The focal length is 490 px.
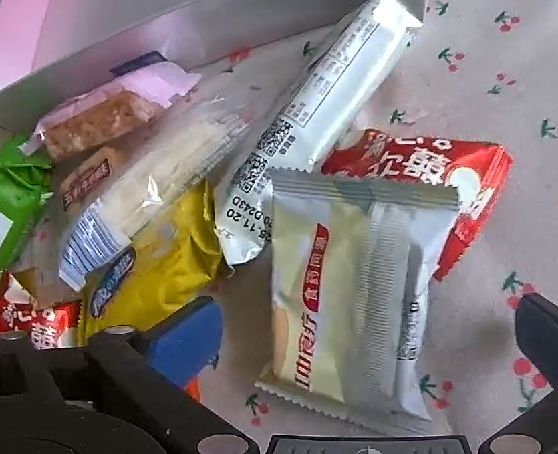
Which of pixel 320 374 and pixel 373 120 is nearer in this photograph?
pixel 320 374

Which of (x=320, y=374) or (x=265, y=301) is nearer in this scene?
(x=320, y=374)

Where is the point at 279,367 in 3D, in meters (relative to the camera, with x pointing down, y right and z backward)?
(0.047, -0.001, -0.164)

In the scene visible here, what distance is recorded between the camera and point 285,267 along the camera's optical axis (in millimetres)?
166

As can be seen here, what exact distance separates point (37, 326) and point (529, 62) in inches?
9.61

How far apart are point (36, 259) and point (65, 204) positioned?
6.0 centimetres

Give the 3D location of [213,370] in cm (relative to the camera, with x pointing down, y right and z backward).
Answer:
(5.7, -2.7, -19.4)

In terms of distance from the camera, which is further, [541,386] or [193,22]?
[193,22]

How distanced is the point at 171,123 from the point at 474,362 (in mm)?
154

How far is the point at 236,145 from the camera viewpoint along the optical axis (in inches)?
7.60

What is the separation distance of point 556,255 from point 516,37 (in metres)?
0.092

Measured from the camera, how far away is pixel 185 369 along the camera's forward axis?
0.365 feet

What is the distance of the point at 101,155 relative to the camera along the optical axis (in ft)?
0.771

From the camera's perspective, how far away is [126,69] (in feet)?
0.784

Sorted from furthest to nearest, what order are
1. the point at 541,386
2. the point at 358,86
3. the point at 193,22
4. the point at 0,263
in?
the point at 0,263, the point at 193,22, the point at 358,86, the point at 541,386

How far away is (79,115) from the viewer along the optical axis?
231mm

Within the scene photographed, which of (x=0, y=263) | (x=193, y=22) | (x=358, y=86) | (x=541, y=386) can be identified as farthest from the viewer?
(x=0, y=263)

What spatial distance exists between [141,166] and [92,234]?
0.033 meters

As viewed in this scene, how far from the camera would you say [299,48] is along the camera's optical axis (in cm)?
22.3

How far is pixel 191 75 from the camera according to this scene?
23.8 cm

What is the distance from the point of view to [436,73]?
18.8 centimetres

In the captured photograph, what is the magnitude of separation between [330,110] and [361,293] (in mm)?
67

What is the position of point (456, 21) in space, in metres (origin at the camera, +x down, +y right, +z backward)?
(-0.088, 0.074, -0.191)
